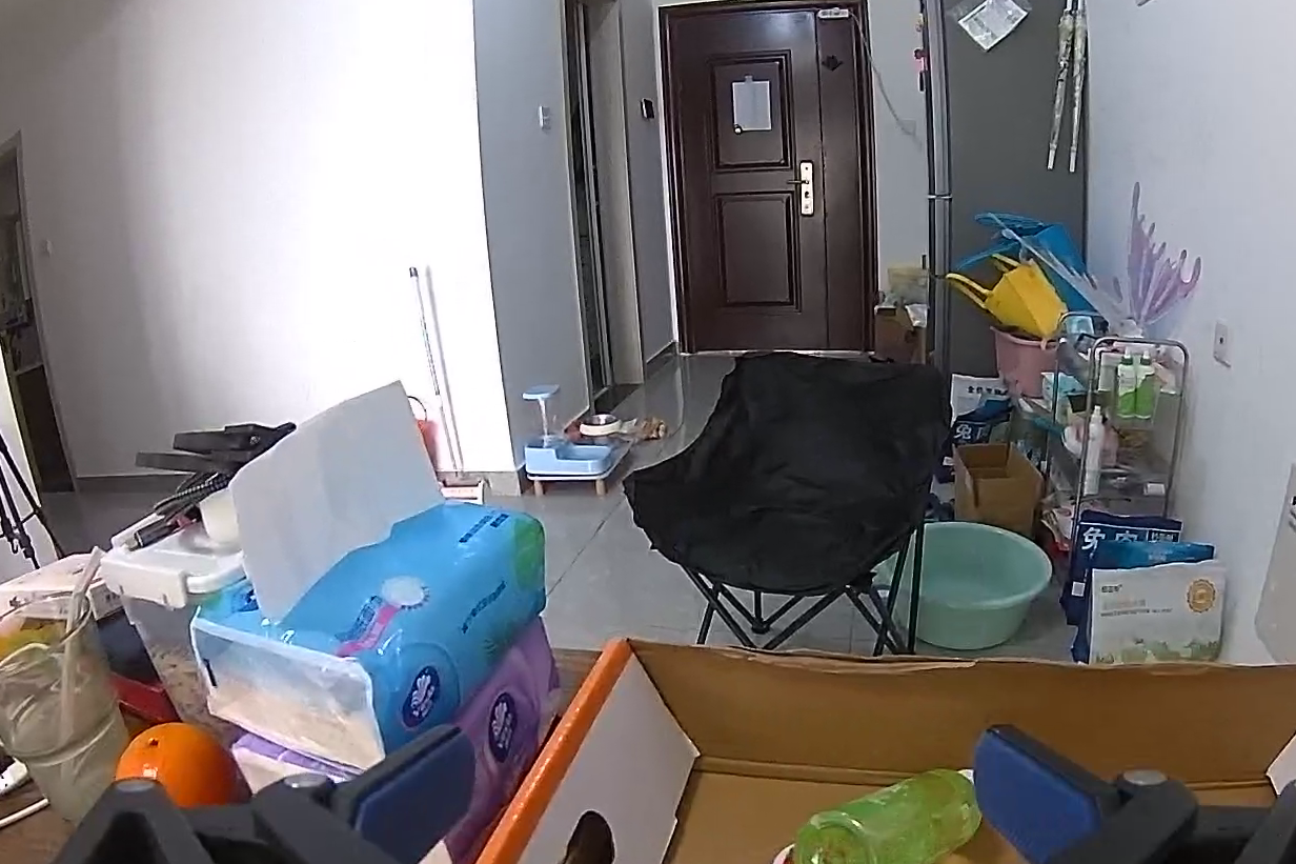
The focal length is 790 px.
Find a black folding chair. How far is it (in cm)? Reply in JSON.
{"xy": [794, 478], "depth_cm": 153.0}
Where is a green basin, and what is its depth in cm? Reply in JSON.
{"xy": [984, 583], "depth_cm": 173.7}
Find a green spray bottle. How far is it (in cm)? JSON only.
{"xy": [889, 838], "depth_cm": 22.4}
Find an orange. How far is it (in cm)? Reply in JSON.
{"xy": [179, 764], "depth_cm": 27.8}
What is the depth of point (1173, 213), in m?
1.58
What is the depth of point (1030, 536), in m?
1.93
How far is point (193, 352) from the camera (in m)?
2.66
